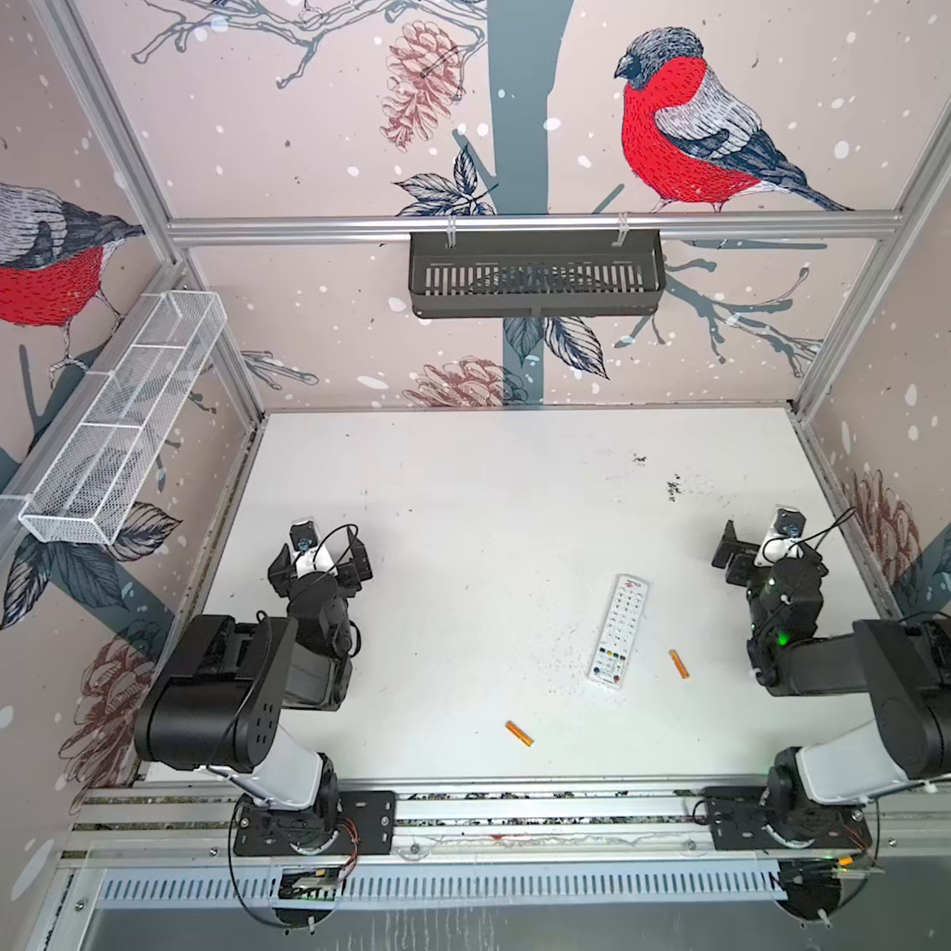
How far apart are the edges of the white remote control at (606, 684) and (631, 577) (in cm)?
17.7
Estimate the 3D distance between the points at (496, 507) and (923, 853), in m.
0.770
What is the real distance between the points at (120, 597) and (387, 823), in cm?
51.5
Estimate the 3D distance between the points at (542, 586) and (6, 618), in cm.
71.5
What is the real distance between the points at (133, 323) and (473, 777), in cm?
83.9
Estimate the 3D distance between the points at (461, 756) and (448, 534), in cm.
36.9
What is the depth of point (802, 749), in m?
0.656
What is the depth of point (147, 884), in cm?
71.7
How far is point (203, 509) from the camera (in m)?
1.140
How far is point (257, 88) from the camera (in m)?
0.841
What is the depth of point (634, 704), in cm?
84.9
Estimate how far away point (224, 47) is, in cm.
79.5
